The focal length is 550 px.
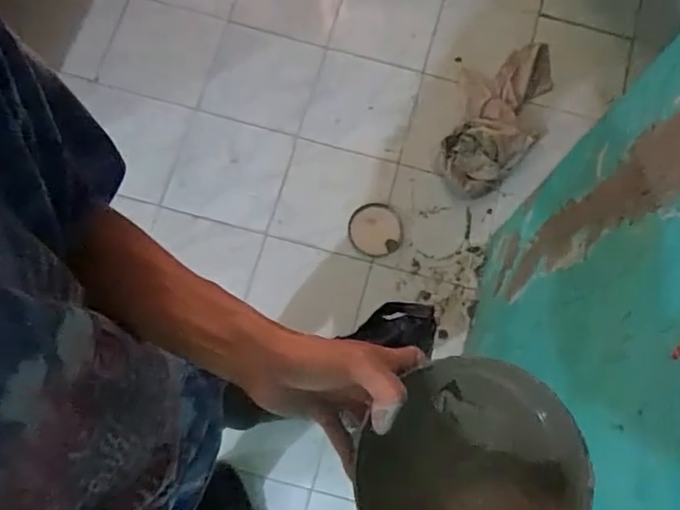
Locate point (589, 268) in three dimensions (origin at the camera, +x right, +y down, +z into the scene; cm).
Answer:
(33.6, 1.8, 70.8)

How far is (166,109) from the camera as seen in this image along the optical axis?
1.526 metres

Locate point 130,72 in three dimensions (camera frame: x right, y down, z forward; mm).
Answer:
(-554, -486, 1523)

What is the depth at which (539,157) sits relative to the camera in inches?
64.22

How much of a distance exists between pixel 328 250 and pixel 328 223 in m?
0.073

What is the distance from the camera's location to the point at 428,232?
1468 mm

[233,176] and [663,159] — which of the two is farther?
[233,176]

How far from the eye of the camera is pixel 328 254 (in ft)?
4.845

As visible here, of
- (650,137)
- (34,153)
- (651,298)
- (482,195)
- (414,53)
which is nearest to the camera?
(34,153)

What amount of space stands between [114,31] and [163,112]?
25.1 cm

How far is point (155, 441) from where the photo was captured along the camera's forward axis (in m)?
0.484

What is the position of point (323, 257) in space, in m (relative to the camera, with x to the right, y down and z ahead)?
(-0.042, 0.007, 1.477)

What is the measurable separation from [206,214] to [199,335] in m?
1.130

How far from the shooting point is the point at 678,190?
1.738ft

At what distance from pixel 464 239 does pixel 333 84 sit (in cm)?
58.3

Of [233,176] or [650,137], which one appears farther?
[233,176]

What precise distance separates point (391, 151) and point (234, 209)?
46.4 centimetres

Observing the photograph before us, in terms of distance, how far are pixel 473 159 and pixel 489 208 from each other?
0.479ft

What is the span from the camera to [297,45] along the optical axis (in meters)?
1.586

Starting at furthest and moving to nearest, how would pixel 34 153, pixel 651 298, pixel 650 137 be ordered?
1. pixel 650 137
2. pixel 651 298
3. pixel 34 153

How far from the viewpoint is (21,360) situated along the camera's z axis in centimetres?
28.2

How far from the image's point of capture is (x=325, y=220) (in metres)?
1.492
